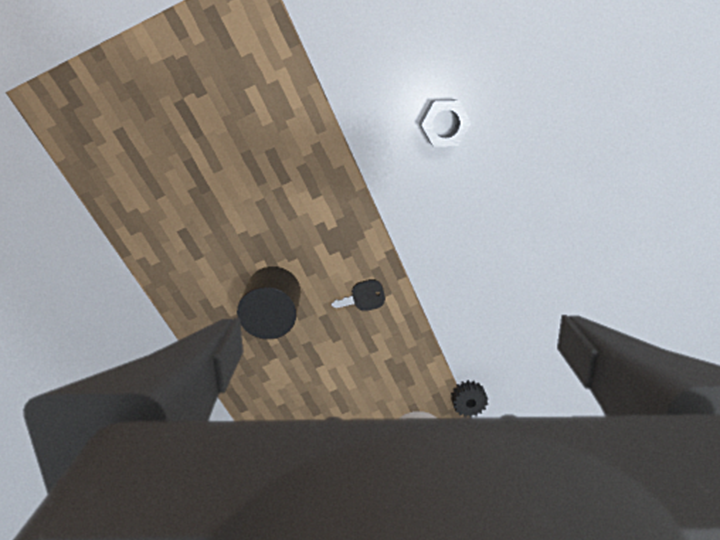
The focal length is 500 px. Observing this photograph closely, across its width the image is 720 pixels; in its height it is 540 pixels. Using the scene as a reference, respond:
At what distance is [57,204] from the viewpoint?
40.2cm

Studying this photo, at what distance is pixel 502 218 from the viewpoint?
0.417 metres

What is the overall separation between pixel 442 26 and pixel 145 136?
0.234m

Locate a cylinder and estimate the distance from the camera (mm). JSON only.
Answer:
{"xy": [270, 304], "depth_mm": 390}

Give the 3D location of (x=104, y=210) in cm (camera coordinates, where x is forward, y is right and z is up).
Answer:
(40.4, -20.1, 4.7)

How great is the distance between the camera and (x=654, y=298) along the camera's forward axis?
17.68 inches

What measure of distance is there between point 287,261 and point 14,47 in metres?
0.241

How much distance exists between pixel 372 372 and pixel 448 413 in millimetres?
90

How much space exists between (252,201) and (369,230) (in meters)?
0.096

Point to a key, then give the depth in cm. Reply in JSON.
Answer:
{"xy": [364, 296], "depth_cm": 43.5}

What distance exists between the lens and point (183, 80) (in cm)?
37.1

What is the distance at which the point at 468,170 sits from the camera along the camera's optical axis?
40.1 centimetres

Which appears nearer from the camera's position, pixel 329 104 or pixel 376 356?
pixel 329 104

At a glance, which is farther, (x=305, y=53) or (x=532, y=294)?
(x=532, y=294)

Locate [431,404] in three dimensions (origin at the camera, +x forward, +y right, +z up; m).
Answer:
(0.484, 0.070, -0.131)

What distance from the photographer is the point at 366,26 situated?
0.361 meters

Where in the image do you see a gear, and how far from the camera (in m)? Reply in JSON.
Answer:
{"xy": [469, 398], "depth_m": 0.466}

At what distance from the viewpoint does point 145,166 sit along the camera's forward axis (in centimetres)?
39.3

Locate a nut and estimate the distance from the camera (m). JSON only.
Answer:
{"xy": [459, 124], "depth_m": 0.373}

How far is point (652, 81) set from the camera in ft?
1.246
